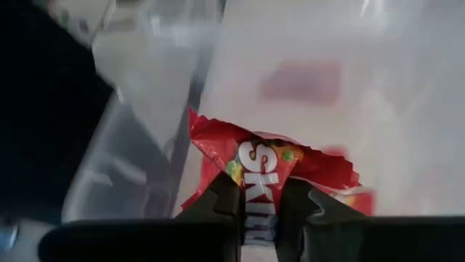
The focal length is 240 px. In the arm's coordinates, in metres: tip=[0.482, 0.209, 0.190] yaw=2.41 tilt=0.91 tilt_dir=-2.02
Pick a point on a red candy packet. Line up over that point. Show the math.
Red candy packet: at (259, 156)
Going straight down, the gripper lands at: (297, 222)
Offset right in the picture ≈ 0.008 m (measured parallel to the ground, though from here the point appears left of the landing spot)
Offset up in the picture ≈ -0.005 m (measured parallel to the ground, though from here the point appears above the landing spot)
Picture right, in the arm's axes = (cos(yaw), sin(yaw)) = (cos(2.41), sin(2.41)) = (-0.744, 0.668)
Picture up, in the arm's axes = (-sin(yaw), cos(yaw)) = (-0.668, -0.744)
Move = offset right × picture right + offset up × picture up = 0.008 × (-0.744, 0.668) + (-0.005) × (-0.668, -0.744) = (-0.003, 0.009) m
New position = tip + move = (0.482, 0.209) + (-0.003, 0.009) = (0.479, 0.218) m
Length of the move = √((-0.003)² + 0.009²) = 0.009 m
Lined up before moving (within 0.02 m)? 0.009 < 0.02, so yes
